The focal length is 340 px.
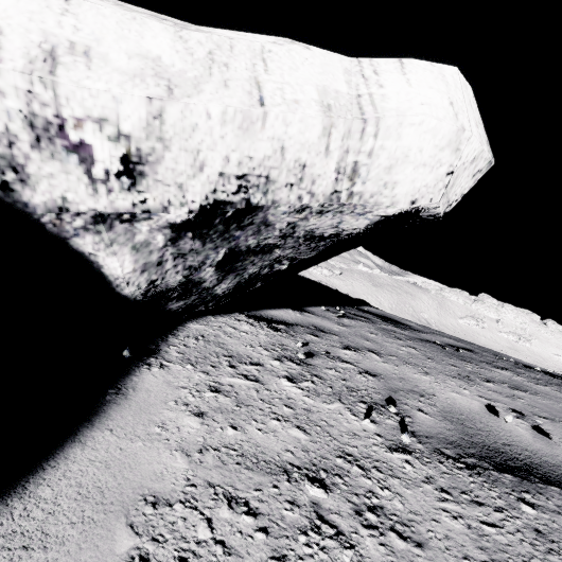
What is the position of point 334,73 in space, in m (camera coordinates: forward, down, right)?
(2.19, -1.31, 0.33)

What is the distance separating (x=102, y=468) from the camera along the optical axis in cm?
119

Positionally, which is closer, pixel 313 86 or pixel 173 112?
pixel 173 112

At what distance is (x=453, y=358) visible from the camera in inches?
151

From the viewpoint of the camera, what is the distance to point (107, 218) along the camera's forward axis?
6.13 feet

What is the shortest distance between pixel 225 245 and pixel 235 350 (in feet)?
2.61

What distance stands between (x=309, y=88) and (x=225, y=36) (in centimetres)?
58

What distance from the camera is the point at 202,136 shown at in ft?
5.97

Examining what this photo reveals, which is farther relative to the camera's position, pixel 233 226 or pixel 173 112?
pixel 233 226

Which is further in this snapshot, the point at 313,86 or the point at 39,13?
the point at 313,86

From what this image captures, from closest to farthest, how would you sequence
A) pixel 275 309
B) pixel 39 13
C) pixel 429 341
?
pixel 39 13 < pixel 275 309 < pixel 429 341

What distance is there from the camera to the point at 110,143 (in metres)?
1.69

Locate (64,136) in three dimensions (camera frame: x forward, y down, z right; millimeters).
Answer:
(1606, -689, -1036)

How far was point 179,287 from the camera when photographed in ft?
8.32

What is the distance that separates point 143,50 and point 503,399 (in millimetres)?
3451

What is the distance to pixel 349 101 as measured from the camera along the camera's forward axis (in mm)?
2126

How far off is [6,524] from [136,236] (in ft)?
4.79

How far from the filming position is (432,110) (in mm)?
2126

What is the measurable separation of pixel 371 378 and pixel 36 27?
2.83m

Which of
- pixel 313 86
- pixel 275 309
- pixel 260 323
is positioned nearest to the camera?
pixel 313 86

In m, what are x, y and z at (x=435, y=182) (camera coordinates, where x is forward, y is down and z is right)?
(2.32, -0.66, 1.03)

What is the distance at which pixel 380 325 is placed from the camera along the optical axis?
4.87 m

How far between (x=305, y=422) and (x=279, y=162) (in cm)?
149
